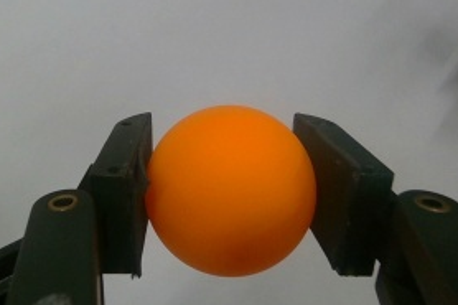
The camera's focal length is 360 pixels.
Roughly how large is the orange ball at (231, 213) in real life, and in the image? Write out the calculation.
Real size ≈ 4.2 cm
Opposite edges: (231, 106), (231, 276)
Size in pixels = 276 - 106 = 170 px
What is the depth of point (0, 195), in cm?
22.5
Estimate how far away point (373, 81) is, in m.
0.30
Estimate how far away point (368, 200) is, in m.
0.07
